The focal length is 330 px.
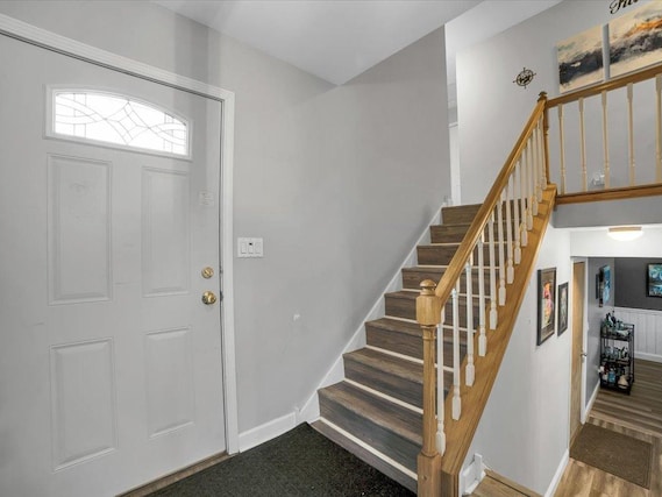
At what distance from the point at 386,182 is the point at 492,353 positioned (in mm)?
1682

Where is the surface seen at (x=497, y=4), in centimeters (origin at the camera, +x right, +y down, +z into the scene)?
(183, -267, 351)

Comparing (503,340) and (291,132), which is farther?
(291,132)

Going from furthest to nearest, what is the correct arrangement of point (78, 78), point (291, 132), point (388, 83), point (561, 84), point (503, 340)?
point (561, 84) > point (388, 83) > point (291, 132) > point (503, 340) > point (78, 78)

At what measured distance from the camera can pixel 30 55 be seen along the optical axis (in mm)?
1447

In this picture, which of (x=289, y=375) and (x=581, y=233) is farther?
(x=581, y=233)

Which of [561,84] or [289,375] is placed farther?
[561,84]

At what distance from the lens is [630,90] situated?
7.09 feet

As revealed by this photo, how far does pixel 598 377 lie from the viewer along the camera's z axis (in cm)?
489

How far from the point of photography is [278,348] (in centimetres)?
216

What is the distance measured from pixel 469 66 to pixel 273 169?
3.75 meters

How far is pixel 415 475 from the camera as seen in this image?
1683mm

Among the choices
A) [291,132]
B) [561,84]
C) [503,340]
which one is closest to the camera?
[503,340]

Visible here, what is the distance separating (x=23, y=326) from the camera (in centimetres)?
143

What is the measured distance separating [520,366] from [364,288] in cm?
123

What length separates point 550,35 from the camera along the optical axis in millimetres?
3617

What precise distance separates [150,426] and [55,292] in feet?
2.63

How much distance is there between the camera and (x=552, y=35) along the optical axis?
3607 mm

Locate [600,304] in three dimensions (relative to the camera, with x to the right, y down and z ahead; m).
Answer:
(4.12, 0.85, 4.82)

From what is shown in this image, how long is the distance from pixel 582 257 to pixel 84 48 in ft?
15.5

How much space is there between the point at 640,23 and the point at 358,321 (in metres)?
3.89

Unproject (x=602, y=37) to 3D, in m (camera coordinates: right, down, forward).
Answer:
(2.79, -2.17, 3.26)

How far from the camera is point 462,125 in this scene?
175 inches
